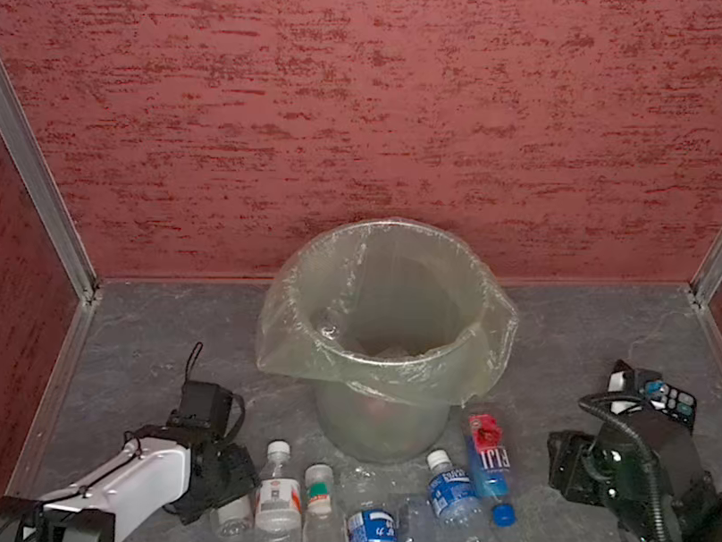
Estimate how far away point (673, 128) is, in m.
1.011
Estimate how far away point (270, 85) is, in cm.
95.2
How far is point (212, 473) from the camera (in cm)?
73.2
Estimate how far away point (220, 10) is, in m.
0.873
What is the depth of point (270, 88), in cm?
95.8
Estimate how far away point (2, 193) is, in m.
1.008
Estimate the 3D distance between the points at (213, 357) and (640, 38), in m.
0.821
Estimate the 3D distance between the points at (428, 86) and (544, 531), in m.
0.669
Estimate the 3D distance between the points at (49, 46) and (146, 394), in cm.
54.1
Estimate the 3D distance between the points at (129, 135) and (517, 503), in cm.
82.8
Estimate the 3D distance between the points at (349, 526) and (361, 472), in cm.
8.1
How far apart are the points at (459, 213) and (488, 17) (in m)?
0.338
